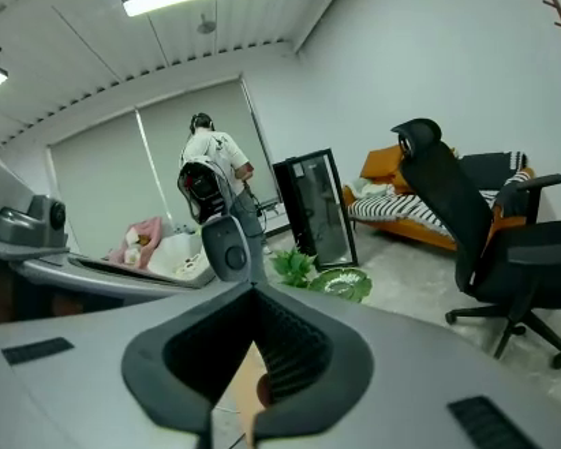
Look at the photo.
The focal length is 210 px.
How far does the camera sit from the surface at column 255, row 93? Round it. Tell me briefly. That's 2.7 m.
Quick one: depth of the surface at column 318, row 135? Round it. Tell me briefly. I'd estimate 3.1 m.
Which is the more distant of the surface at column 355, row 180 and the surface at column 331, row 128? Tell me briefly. The surface at column 331, row 128 is further away.
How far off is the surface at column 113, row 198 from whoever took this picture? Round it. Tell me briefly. 2.6 m or so.
